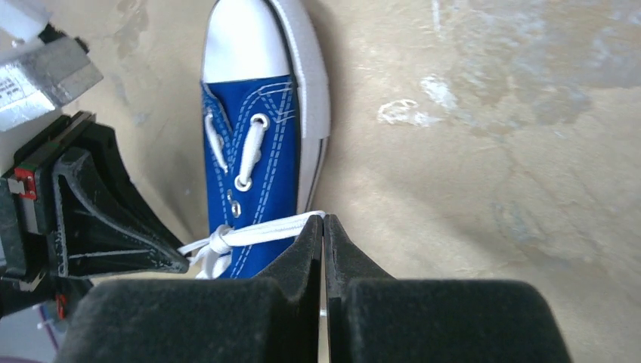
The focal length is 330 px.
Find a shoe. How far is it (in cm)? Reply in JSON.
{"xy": [265, 94], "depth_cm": 16.8}
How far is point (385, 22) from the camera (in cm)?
17.1
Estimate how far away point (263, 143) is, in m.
0.172
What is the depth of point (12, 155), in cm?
17.0
